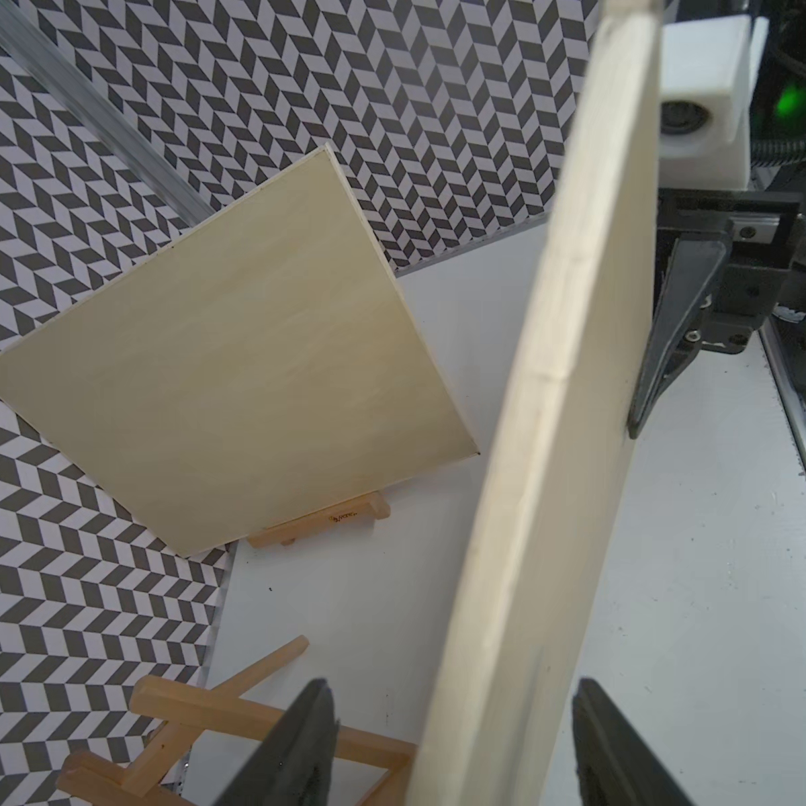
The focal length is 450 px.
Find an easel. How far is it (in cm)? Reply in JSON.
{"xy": [195, 709], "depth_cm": 27.7}
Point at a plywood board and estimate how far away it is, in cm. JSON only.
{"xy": [235, 387], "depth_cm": 38.8}
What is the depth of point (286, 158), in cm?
67.5
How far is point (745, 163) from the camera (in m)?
0.171
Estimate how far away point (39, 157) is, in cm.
56.3
